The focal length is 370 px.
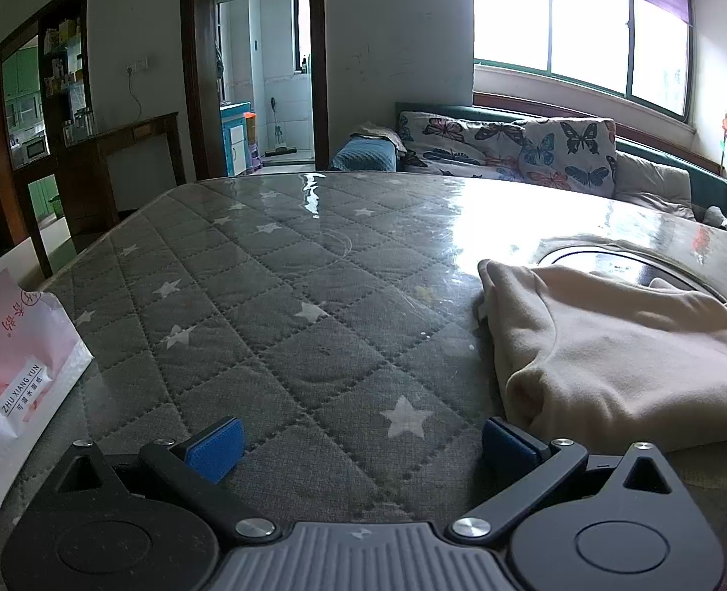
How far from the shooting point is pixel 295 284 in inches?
10.53

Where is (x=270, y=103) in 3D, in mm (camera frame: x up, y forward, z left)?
(2193, 3730, 1033)

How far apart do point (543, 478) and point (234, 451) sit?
113mm

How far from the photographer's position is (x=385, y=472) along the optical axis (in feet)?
0.46

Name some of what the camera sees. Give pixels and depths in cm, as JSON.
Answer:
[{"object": "quilted counter", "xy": [282, 300], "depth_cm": 25.0}]

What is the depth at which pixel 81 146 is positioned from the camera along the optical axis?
4.182ft

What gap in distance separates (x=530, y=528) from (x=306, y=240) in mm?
306

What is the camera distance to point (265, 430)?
6.21 inches

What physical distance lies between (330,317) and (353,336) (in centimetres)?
2.3

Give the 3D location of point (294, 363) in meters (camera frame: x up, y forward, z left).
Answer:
(-0.036, 0.196, 0.038)

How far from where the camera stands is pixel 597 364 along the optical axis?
15.2cm

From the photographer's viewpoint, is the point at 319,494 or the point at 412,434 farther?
the point at 412,434

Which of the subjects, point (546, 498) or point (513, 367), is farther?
point (513, 367)

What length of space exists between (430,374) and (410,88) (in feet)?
6.36

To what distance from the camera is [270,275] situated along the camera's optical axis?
0.916 ft

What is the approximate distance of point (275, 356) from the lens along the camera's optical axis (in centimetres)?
20.2

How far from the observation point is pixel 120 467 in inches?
3.01

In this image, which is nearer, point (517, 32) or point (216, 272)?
point (216, 272)
